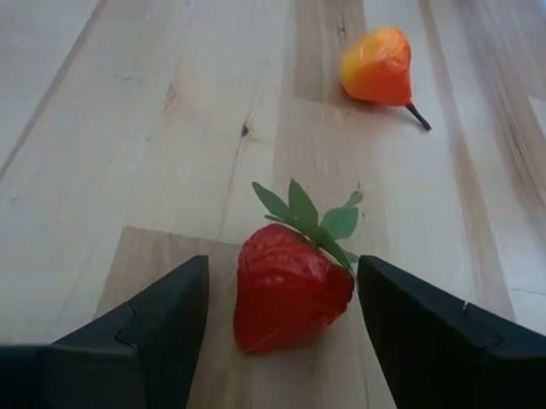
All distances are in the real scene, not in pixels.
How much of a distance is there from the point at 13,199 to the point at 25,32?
83 millimetres

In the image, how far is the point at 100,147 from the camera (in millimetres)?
127

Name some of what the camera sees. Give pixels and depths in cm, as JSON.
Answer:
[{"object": "dark stem", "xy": [419, 116], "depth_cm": 16.7}]

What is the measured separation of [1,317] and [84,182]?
46 millimetres

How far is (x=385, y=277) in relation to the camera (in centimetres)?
9.0

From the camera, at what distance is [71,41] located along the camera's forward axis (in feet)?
0.496

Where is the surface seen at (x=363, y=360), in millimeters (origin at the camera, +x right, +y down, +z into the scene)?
(26, 46, 108)

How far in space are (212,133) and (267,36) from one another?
0.070 meters

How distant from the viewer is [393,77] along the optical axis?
0.152m

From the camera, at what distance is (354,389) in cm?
10.3

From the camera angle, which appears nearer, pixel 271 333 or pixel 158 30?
pixel 271 333

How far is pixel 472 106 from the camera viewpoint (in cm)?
18.4

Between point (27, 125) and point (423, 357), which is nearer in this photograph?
point (423, 357)

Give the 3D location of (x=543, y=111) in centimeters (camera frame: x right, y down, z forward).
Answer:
(13.8, -4.7, 19.4)

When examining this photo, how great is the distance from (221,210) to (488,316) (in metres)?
0.081

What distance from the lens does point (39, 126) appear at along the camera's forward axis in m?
0.126

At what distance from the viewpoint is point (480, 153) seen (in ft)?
0.547
